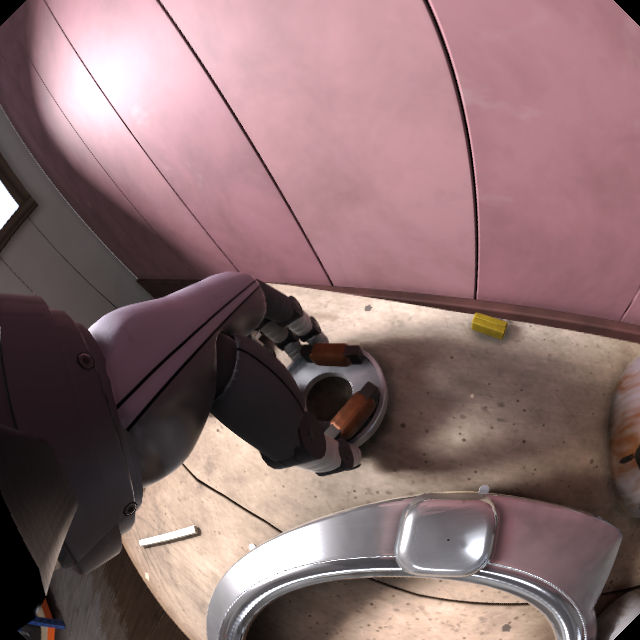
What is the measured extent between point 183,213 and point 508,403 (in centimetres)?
49.4

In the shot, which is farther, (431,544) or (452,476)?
(452,476)

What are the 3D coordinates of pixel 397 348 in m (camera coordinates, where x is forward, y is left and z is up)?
(0.187, -0.057, -0.021)

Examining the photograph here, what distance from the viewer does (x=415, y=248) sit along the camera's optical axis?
255 millimetres

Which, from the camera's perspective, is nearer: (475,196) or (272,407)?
(272,407)

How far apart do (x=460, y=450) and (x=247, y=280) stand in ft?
0.491

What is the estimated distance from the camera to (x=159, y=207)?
0.395 m

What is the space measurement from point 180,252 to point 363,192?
46.2 centimetres

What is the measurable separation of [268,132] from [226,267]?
0.319m

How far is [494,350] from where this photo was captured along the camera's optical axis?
15.1 cm

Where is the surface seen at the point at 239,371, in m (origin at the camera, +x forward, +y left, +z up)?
(0.073, 0.023, -0.015)

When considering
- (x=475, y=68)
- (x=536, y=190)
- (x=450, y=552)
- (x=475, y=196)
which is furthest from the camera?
(x=475, y=196)

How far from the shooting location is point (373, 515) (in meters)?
0.097

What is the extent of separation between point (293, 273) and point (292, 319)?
24.6cm

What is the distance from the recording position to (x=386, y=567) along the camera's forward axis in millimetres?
78

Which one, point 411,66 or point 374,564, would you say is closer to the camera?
point 374,564

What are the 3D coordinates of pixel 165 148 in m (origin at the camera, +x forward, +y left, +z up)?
(0.261, 0.212, 0.235)

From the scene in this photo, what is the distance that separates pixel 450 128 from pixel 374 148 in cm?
6.6

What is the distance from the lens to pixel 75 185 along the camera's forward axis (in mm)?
461

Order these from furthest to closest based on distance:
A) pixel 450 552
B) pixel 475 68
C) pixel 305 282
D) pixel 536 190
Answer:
1. pixel 305 282
2. pixel 536 190
3. pixel 475 68
4. pixel 450 552

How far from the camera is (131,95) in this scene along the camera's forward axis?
0.186 metres

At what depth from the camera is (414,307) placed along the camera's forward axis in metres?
0.201

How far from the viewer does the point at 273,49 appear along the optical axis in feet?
0.413
